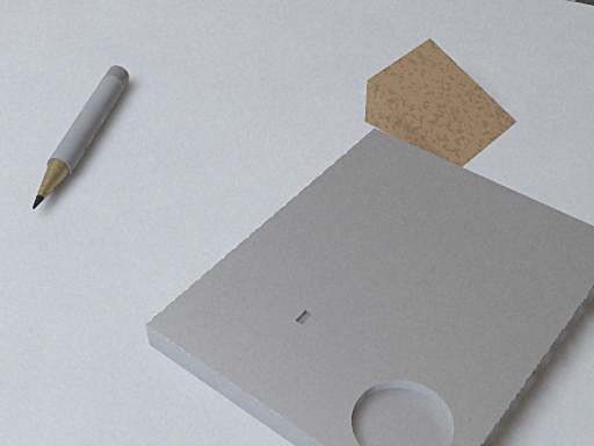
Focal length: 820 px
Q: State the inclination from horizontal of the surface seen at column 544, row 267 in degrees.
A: 0
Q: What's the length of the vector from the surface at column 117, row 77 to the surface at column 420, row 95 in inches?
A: 8.6
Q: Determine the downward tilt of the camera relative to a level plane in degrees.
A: 44
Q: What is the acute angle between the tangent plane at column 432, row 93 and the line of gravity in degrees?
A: 66
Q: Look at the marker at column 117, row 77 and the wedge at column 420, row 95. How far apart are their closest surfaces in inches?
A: 7.0
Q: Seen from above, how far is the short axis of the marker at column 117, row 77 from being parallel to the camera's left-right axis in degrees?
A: 13
